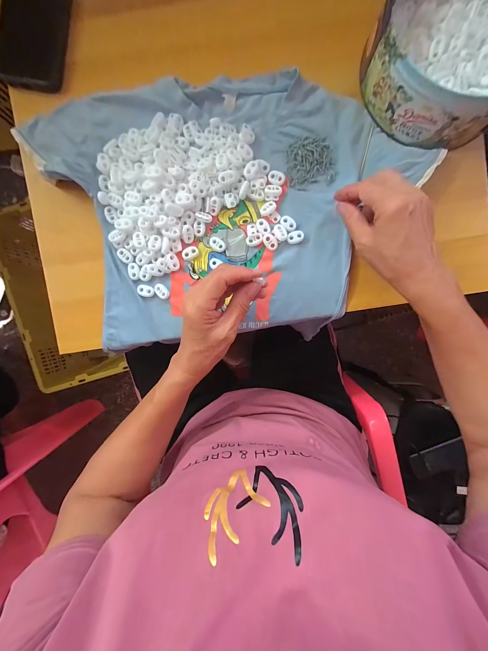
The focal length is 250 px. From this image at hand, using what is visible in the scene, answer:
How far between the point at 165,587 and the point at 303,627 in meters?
0.086

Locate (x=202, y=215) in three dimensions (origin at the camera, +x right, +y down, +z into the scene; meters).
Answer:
(-0.054, -0.143, 0.321)

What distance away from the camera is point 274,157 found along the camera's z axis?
0.321 meters

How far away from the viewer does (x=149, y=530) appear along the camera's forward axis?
7.48 inches

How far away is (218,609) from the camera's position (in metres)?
0.150

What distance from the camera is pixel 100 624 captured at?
0.499 ft

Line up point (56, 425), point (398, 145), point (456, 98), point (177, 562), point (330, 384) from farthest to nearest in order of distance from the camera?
1. point (56, 425)
2. point (330, 384)
3. point (398, 145)
4. point (456, 98)
5. point (177, 562)

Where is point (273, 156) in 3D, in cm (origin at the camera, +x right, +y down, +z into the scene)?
(3.8, -21.9, 32.1)

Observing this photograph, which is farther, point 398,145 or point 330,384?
point 330,384

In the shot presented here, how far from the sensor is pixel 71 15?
313 mm

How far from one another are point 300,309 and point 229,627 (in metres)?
0.288

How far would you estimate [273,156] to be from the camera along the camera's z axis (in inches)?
12.63

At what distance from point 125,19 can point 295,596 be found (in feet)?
2.137

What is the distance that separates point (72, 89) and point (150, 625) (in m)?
0.568

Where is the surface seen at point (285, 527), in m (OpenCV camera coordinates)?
(0.032, 0.156, 0.191)

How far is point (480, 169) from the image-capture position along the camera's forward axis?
0.321 meters

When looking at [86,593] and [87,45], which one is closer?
[86,593]

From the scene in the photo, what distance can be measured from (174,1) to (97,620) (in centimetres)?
67.6

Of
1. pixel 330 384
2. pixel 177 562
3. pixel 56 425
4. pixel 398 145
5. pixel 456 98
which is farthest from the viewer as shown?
pixel 56 425

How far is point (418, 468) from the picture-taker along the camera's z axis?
0.524m

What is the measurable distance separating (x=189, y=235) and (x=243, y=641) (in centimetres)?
35.6

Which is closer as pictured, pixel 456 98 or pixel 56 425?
pixel 456 98

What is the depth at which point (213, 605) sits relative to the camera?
0.152m
